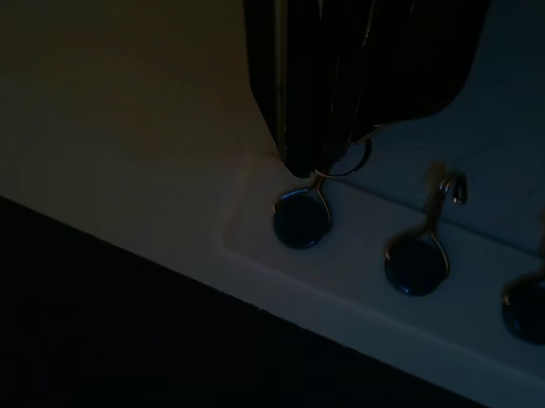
**Question:** Which is farther from the spot the photo was taken from, the surface at 418,204 or the surface at 153,195?
**Answer:** It's the surface at 153,195.

**Question:** Quick one: depth of the surface at 270,224?
**Answer:** It's about 0.146 meters away.

**Question:** Tell me the distance from the camera to the surface at 405,299.
**Answer:** 0.139 meters from the camera.

